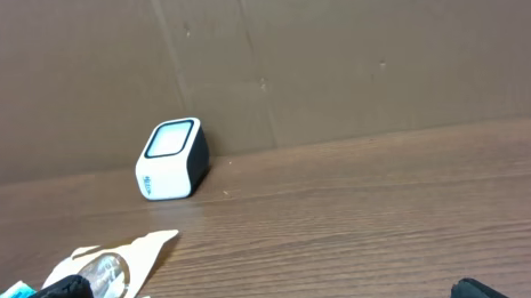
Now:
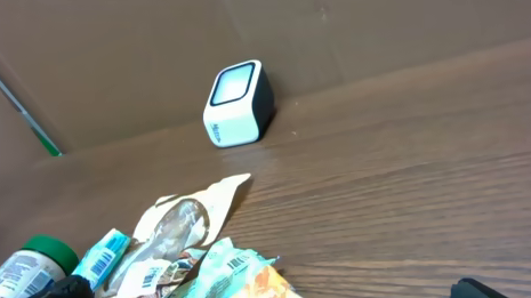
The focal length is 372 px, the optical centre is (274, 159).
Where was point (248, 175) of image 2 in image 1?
[175, 231]
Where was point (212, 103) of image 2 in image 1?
[147, 155]
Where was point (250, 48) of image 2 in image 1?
[191, 106]
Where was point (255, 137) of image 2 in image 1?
[186, 193]
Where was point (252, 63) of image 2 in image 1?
[191, 120]
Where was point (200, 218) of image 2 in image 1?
[120, 274]
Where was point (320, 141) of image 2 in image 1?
[249, 203]
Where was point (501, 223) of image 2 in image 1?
[403, 294]
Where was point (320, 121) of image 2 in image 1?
[251, 183]
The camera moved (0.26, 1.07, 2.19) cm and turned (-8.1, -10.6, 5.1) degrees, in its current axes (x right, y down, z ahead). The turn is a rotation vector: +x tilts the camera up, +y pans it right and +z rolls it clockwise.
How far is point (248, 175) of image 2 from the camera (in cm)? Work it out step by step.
Match in image 1: (175, 231)
Lens distortion: small
With the camera's turn undone = (175, 231) rotated by (8.1, 10.6, -5.1) degrees = (251, 181)
Disparity in y = 181 − 175 = 6 px, too small to triangulate
Depth ≈ 47.3 cm
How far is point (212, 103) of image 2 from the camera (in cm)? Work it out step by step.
Match in image 1: (147, 155)
Lens distortion: small
With the camera's turn undone = (147, 155) rotated by (8.1, 10.6, -5.1) degrees = (217, 111)
Disparity in y = 111 − 103 = 8 px, too small to triangulate
Depth ≈ 58.4 cm
